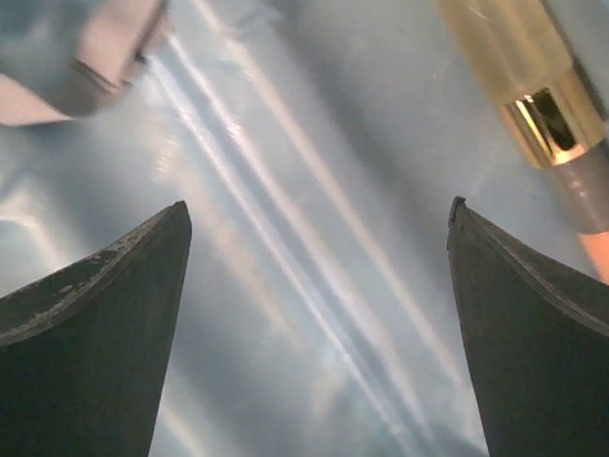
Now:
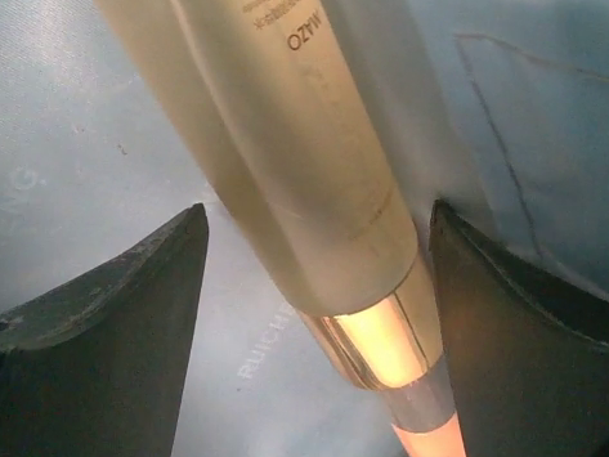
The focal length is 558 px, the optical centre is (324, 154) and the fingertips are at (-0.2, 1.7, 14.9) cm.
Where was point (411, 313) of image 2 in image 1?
[573, 102]
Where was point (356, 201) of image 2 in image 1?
[519, 23]
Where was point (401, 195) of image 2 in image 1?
[550, 22]
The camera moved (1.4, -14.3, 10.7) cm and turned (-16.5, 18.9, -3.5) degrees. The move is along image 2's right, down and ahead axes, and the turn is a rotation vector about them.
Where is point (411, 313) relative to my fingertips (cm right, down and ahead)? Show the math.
Match in image 1: (573, 102)
Lens distortion: small
With the camera's turn undone = (573, 102) rotated by (16.5, -18.9, 3.5) degrees = (390, -48)
Parallax in y = -48 − 313 = -361 px
Pixels from centre = -48 − 154 = -202 px
Depth = (focal length × move down − pixels from centre × move ahead) / parallax = (558 × (-14.3) − (-202) × 10.7) / (-361) = (-7979.4 − (-2161.4)) / (-361) = -5818 / (-361) = 16.1 cm
Right of the camera = (x − centre x) × depth / focal length = (411 − 324) × 16.1 / 558 = 2.5 cm
Down from the camera = (y − centre y) × depth / focal length = (313 − 154) × 16.1 / 558 = 4.6 cm
From the fingertips = (right, down, depth) − fingertips = (2.5, 4.6, 16.1) − (-0.2, 1.7, 14.9) = (2.7, 2.9, 1.2) cm
Between the fingers? no
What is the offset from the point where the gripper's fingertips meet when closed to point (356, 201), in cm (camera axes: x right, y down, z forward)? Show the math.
Match in image 1: (519, 23)
Lens distortion: small
With the camera's turn undone = (519, 23) rotated by (16.5, -18.9, 3.5) degrees = (350, -143)
Parallax in y = -143 − 201 = -344 px
Pixels from centre = -143 − 154 = -297 px
Depth = (focal length × move down − pixels from centre × move ahead) / parallax = (558 × (-14.3) − (-297) × 10.7) / (-344) = (-7979.4 − (-3177.9)) / (-344) = -4801.5 / (-344) = 14.0 cm
Right of the camera = (x − centre x) × depth / focal length = (356 − 324) × 14.0 / 558 = 0.8 cm
Down from the camera = (y − centre y) × depth / focal length = (201 − 154) × 14.0 / 558 = 1.2 cm
From the fingertips = (right, down, depth) − fingertips = (0.8, 1.2, 14.0) − (-0.2, 1.7, 14.9) = (1.0, -0.5, -0.9) cm
Between the fingers? maybe
